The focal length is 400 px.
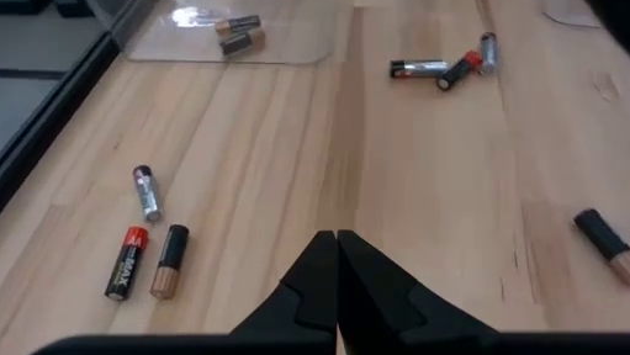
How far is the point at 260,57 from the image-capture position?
0.391m

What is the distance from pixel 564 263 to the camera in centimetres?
24.8

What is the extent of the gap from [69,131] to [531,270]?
383mm

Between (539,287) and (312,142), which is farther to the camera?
(312,142)

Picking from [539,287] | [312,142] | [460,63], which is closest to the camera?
[539,287]

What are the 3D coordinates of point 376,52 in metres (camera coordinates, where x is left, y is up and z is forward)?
(-0.060, 0.123, 0.394)

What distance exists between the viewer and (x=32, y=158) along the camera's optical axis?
325mm

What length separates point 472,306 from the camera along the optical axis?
9.25 inches

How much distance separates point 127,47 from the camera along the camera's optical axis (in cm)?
40.3

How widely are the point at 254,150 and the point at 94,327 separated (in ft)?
0.545

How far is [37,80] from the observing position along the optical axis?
1.812 meters

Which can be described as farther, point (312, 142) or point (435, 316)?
point (312, 142)

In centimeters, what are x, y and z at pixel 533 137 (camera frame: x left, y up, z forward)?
(-16.7, 3.1, 31.3)

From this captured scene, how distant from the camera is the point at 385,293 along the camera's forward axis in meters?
0.069

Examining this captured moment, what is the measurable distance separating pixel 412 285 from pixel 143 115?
343 millimetres

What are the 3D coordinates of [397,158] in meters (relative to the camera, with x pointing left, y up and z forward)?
(-0.063, 0.015, 0.309)

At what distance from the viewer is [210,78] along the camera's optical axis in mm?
387

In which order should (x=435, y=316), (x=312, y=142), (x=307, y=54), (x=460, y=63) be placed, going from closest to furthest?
(x=435, y=316) → (x=312, y=142) → (x=460, y=63) → (x=307, y=54)

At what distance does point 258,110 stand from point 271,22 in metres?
0.082

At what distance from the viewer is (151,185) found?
294 mm

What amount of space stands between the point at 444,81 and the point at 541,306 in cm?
19.6

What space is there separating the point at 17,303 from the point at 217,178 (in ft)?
0.510

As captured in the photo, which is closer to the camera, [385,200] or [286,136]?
[385,200]
